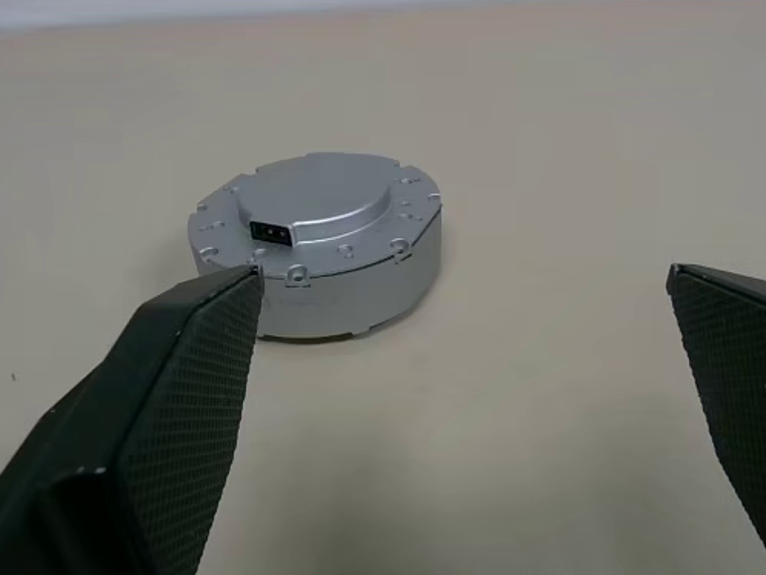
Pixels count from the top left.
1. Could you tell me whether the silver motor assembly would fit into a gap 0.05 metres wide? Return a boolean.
False
